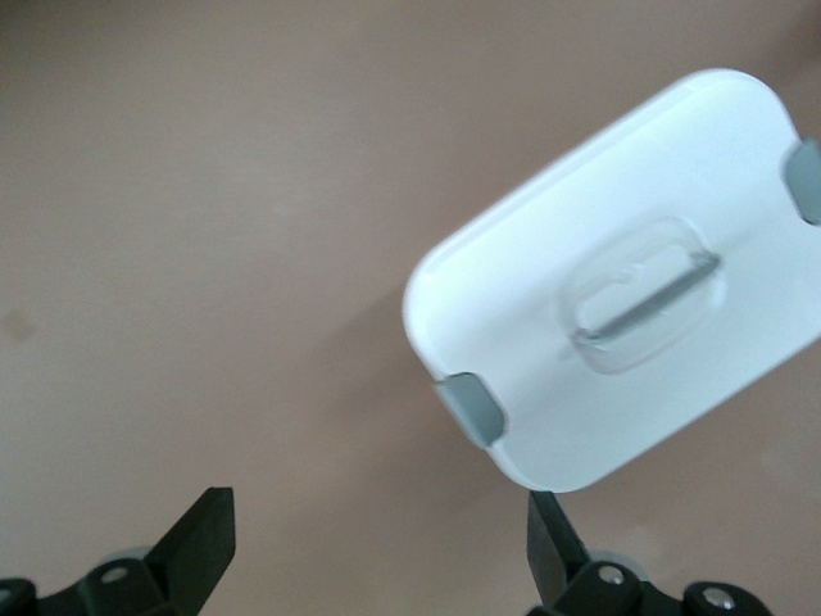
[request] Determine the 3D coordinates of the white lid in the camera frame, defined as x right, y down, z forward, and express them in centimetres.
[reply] (17.0, -2.2, 38.3)
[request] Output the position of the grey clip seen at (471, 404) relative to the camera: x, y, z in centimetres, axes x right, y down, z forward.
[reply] (4.4, 7.1, 38.6)
